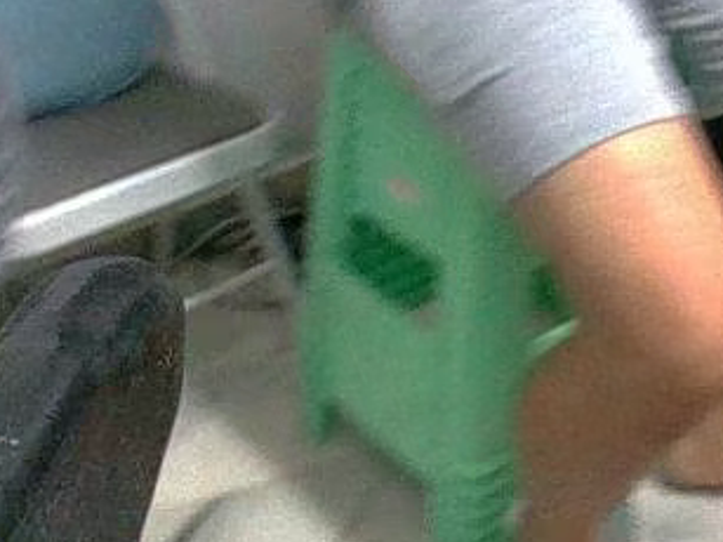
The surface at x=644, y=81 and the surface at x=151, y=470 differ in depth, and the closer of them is the surface at x=151, y=470.
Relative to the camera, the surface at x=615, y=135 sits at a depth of 64 cm.
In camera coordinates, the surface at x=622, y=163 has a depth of 64 cm.
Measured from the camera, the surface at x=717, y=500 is 111 cm away.
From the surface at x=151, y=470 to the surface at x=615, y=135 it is 59 cm.
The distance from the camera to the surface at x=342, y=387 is 112 cm.
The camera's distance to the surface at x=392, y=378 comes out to 103 cm.
